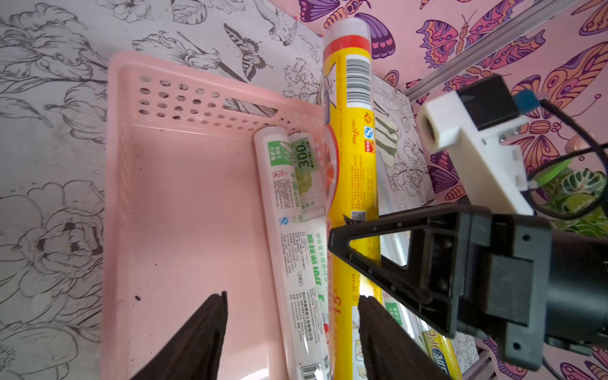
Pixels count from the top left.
Please report the left/right offset of the pink basket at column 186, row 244 from the gripper. Reply in plain English. It comes to 11.3 cm to the left.
Along the viewing direction, how far away is the white roll at column 302, row 331? Reply in plain English. The camera is 23.0 cm from the white roll at column 302, row 331.
how far is the white roll at column 302, row 331 off the gripper centerline, left or right? Reply in plain English. From here, 0.9 cm to the right.
How far away along the pointing direction is the pink basket from the gripper fingertips? Reply in plain English. Approx. 11.2 cm.
Where does the white roll at column 302, row 331 lie vertically with respect to the gripper's line of approach, according to the wrist camera? Reply in plain English. Estimate: 14.7 cm down.
